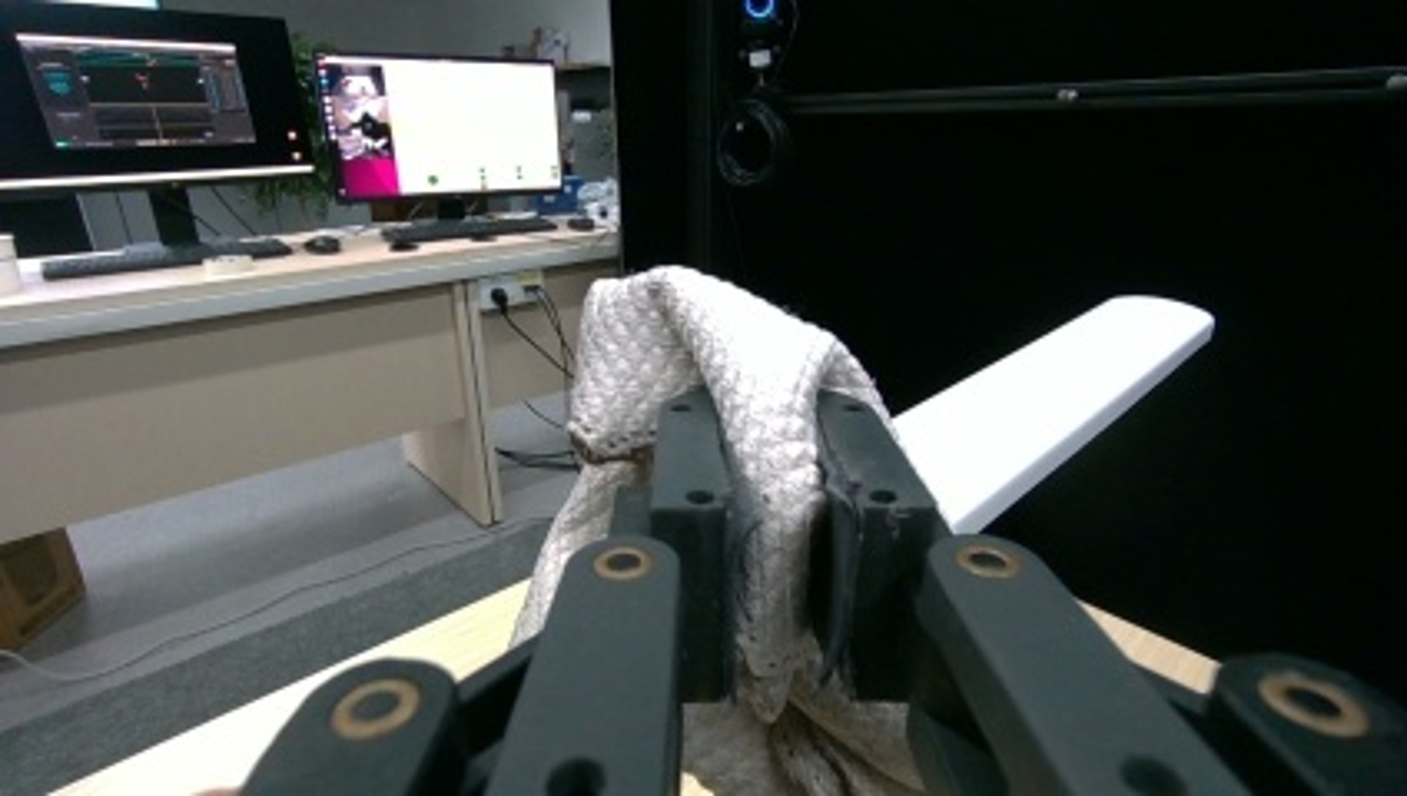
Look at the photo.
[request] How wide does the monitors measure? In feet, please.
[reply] 1.1
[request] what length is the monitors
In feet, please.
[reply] 2.0
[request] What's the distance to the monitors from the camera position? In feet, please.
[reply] 6.3
